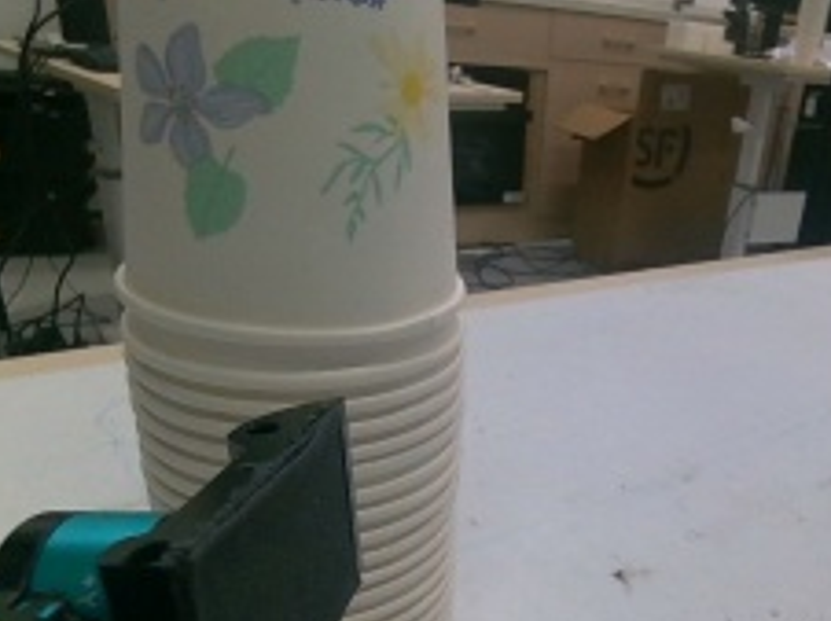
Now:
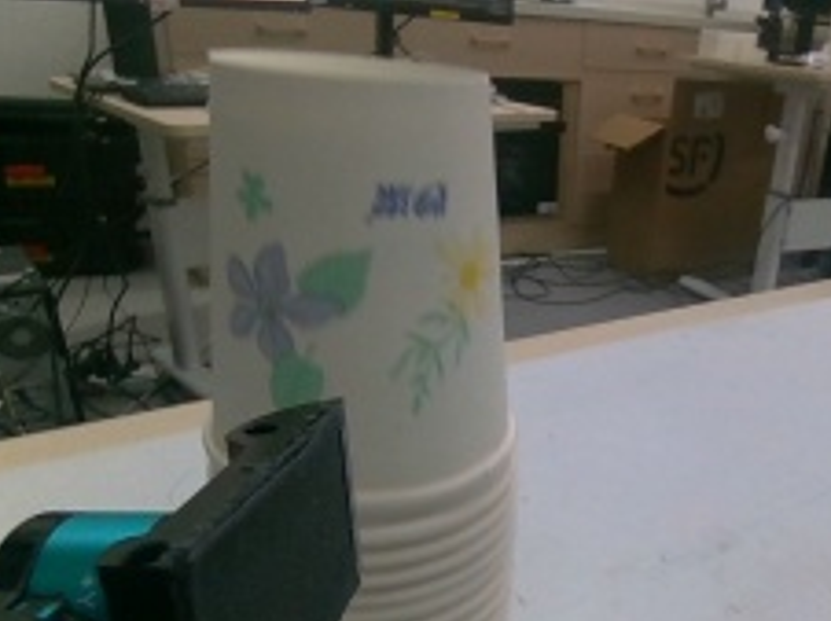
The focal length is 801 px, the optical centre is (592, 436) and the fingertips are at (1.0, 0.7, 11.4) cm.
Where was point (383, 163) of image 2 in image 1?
out of view
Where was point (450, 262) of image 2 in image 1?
[389, 67]
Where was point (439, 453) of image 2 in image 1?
[376, 291]
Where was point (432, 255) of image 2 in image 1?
[368, 53]
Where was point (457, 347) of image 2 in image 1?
[398, 169]
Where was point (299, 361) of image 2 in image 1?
[217, 166]
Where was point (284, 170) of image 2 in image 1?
out of view
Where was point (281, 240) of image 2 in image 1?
[196, 21]
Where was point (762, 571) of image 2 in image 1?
[727, 500]
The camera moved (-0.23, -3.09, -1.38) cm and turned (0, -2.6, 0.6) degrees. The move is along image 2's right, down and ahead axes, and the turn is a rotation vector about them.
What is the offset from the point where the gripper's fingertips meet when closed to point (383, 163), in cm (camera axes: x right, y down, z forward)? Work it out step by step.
Same point in image 1: out of view, so can't triangulate
Depth ~ 14.0 cm
Right of the camera = (x - centre x) * depth / focal length = (383 - 592) * 14.0 / 801 = -3.7 cm
Down from the camera = (y - centre y) * depth / focal length = (163 - 436) * 14.0 / 801 = -4.8 cm
Offset = (right, down, depth) - fingertips = (-3.7, -4.8, 14.0) - (1.0, 0.7, 11.4) = (-4.7, -5.5, 2.6) cm
If I closed now, would that point be between the fingertips? no
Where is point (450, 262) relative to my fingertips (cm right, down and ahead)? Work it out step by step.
Same point in image 1: (389, 67)
Lens distortion: small
Without the rotation = (389, 67) rotated by (0, 2.6, -0.6) degrees = (423, 73)
Disparity in y = 73 - 262 = -189 px
Pixels from centre = 73 - 436 = -363 px
Depth = (focal length * move down - pixels from centre * move ahead) / disparity = (801 * (-3.09) - (-363) * (-1.38)) / (-189) = (-2475.09 - 500.94) / (-189) = -2976.03 / (-189) = 15.7 cm
Right of the camera = (x - centre x) * depth / focal length = (450 - 592) * 15.7 / 801 = -2.8 cm
Down from the camera = (y - centre y) * depth / focal length = (262 - 436) * 15.7 / 801 = -3.4 cm
Offset = (right, down, depth) - fingertips = (-2.8, -3.4, 15.7) - (1.0, 0.7, 11.4) = (-3.8, -4.1, 4.3) cm
If I closed now, would that point be between the fingertips? no
